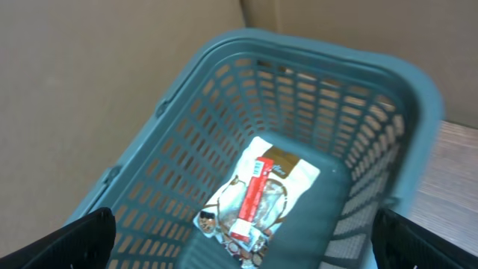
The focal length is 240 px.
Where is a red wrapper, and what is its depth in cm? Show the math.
Location: (263, 165)
Endpoints: (238, 239), (264, 158)
Size in pixels = √((264 - 238)² + (239 - 158)²) = 85 px
Actual size ≈ 15.6 cm
Distance = focal length × actual size / size in pixels = 240 × 15.6 / 85 = 44.0 cm
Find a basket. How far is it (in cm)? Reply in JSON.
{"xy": [339, 103], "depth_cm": 34.7}
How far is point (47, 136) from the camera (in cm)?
32.7
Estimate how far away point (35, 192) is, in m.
0.337
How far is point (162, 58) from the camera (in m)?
0.454
